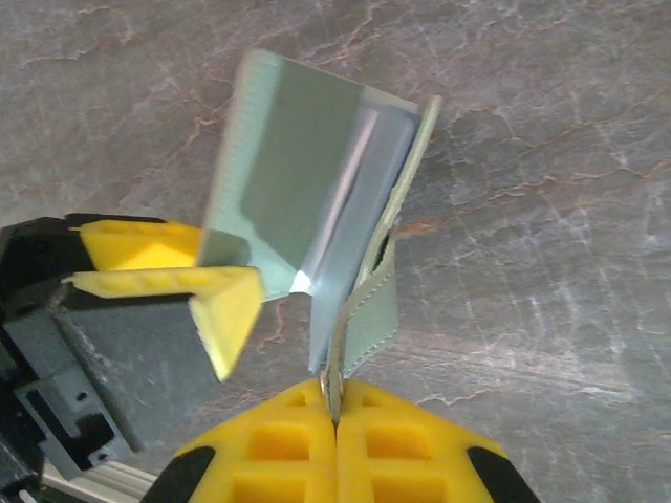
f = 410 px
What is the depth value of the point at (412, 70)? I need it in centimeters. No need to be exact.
17
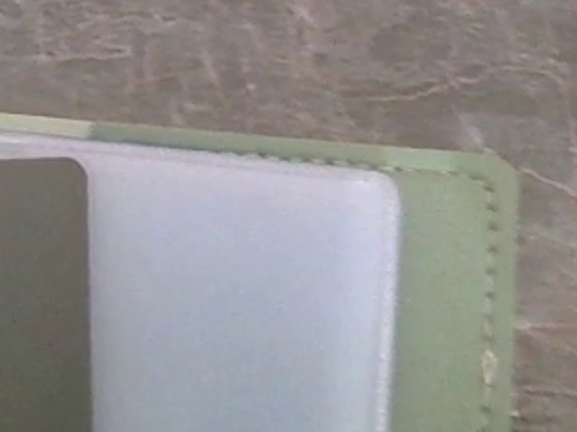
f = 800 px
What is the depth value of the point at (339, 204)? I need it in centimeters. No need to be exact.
10
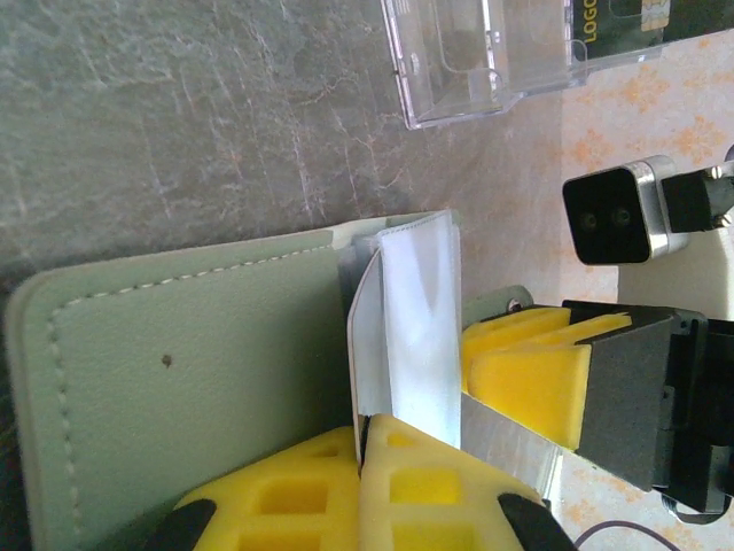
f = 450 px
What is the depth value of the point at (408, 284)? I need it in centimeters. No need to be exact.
13
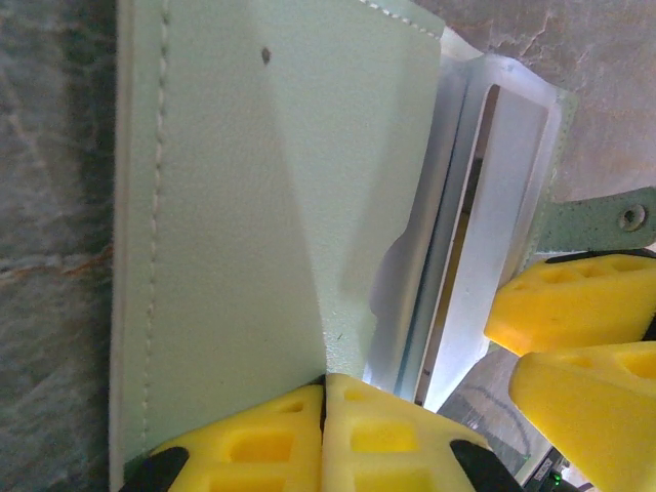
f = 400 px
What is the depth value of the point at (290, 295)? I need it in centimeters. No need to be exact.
7
